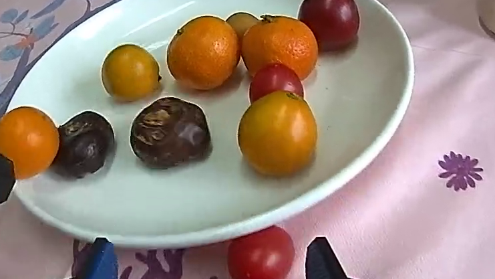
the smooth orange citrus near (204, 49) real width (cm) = 4.5
